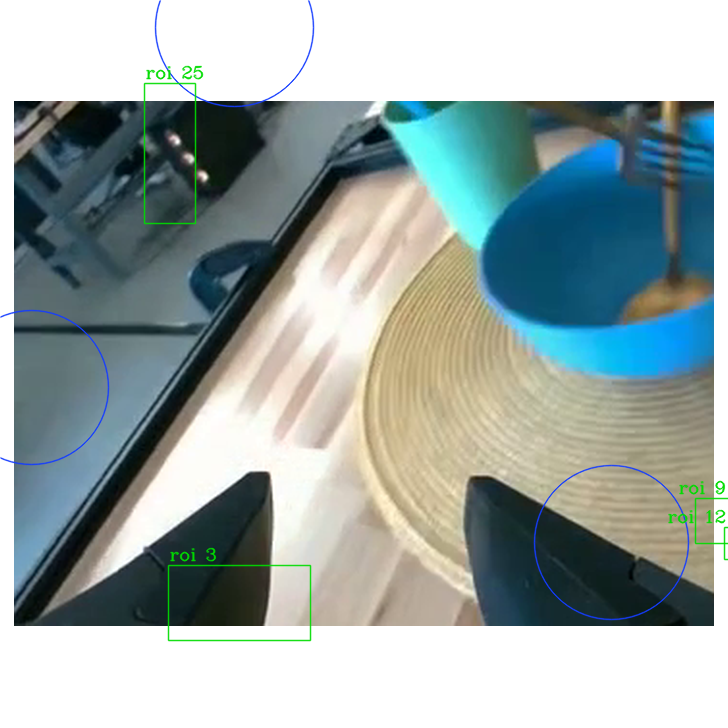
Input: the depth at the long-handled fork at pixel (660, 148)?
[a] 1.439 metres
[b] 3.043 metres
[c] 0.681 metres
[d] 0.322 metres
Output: [d] 0.322 metres
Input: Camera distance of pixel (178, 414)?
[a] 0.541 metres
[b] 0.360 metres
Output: [a] 0.541 metres
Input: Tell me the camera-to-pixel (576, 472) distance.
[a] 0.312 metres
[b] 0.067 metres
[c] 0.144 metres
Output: [a] 0.312 metres
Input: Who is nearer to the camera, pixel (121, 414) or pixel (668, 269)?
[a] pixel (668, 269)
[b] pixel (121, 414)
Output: [a] pixel (668, 269)
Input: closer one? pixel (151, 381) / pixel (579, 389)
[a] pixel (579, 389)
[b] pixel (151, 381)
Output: [a] pixel (579, 389)
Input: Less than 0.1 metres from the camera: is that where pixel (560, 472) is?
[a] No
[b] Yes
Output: [a] No
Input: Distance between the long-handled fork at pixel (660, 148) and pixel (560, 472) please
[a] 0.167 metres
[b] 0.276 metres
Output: [a] 0.167 metres
